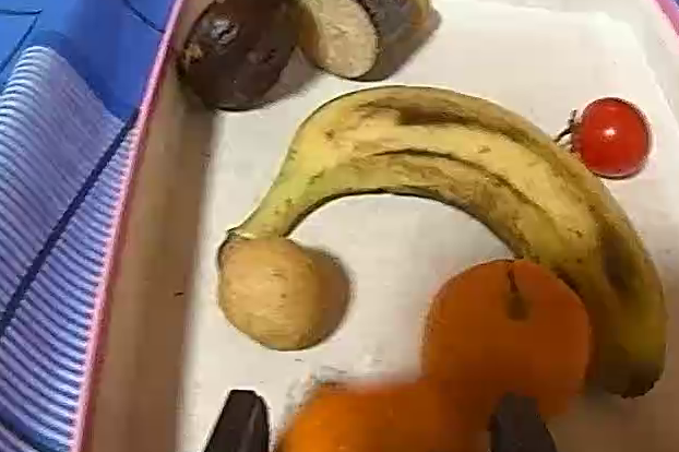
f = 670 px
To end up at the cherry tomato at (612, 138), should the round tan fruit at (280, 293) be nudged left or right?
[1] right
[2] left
[1]
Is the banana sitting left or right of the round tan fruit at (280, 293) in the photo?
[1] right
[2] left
[1]
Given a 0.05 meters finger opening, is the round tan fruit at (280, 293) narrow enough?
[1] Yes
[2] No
[1]
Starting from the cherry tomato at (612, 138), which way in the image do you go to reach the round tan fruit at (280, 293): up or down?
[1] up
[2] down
[2]
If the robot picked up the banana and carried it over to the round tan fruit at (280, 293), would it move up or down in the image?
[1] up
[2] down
[2]
